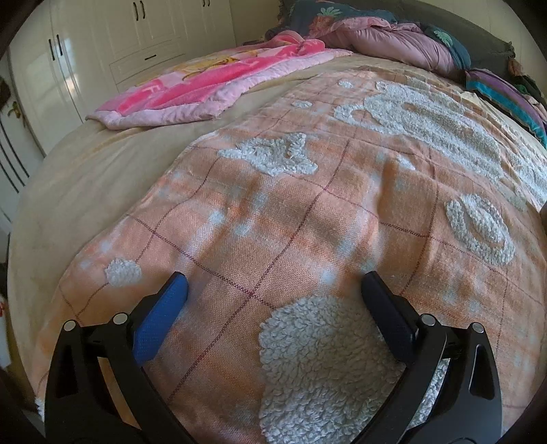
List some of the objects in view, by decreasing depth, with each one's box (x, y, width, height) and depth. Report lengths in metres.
1. pink blanket: [88, 31, 264, 98]; 0.282 m
2. orange plaid blanket: [31, 68, 516, 376]; 0.114 m

